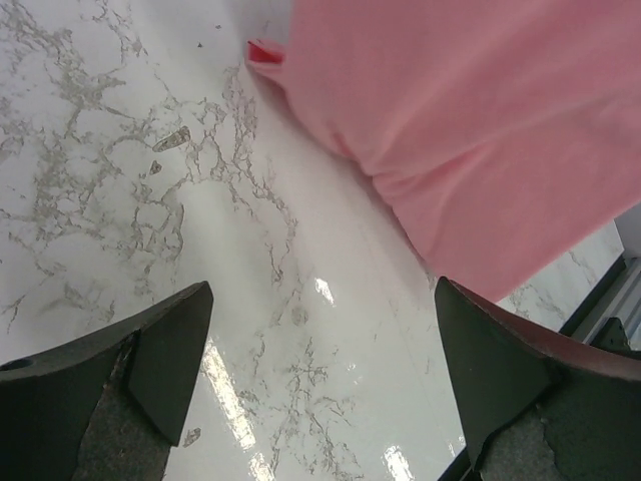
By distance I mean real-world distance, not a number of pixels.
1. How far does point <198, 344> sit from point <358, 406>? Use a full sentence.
The segment joining point <358, 406> and point <198, 344> has a length of 6.9 inches.
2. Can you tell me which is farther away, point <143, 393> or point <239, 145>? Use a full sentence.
Out of point <143, 393> and point <239, 145>, the one further from the camera is point <239, 145>.
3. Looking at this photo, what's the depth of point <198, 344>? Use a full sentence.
The camera is separated from point <198, 344> by 5.3 inches.
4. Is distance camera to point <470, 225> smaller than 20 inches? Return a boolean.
true
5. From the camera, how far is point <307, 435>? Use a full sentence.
Point <307, 435> appears at a camera distance of 9.7 inches.
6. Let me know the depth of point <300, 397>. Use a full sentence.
The range from the camera to point <300, 397> is 9.8 inches.
